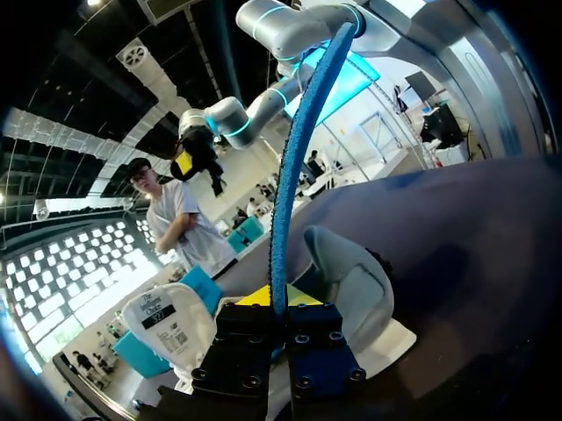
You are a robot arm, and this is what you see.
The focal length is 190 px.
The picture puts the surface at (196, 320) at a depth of 0.13 m.
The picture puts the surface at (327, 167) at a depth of 4.00 m.
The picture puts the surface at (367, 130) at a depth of 2.78 m.
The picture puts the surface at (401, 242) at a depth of 0.21 m.
